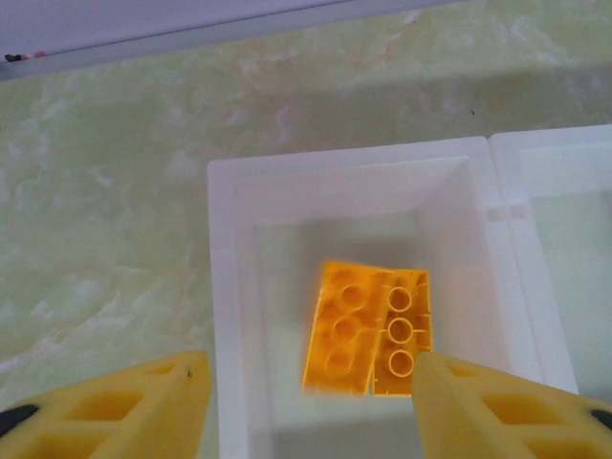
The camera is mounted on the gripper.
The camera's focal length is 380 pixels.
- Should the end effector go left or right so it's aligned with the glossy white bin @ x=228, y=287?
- Left
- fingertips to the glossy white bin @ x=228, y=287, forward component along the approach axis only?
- Around 4.8 cm
